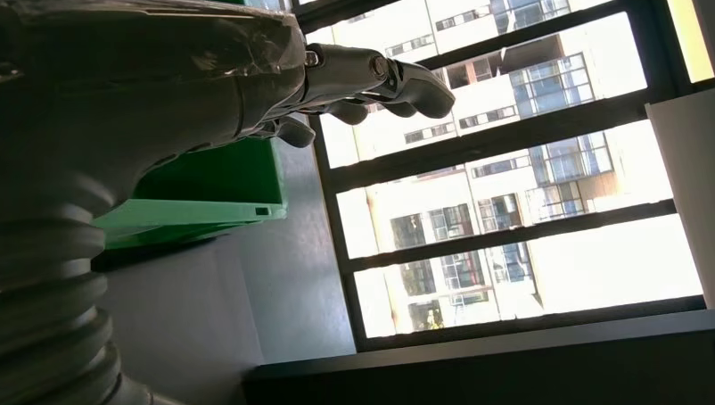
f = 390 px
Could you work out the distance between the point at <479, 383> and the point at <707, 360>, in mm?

179

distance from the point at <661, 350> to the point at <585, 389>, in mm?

69

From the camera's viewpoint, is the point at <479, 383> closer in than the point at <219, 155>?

Yes.

